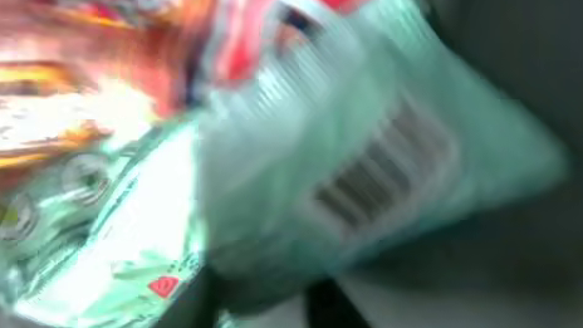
Operator: Is point <353, 76> less than 20 centimetres away from where the picture was taken?
Robot: Yes.
Operator: Is point <522, 327> less than 4.8 centimetres away from where the picture was taken?
Robot: No.
Operator: Is point <447, 218> less than 7.3 centimetres away from where the picture was taken?
Robot: No.
Operator: Is point <540, 138> less than 6 centimetres away from where the picture was taken?
Robot: No.
Operator: Is point <97, 189> less than 4 centimetres away from where the picture was taken?
Robot: No.
Operator: Is point <468, 210> less than 4 centimetres away from where the picture was taken?
Robot: No.
Operator: Can you tell how far point <562, 327> is from the camera? Round it. Say it as you would aloud.
Robot: Ten centimetres.
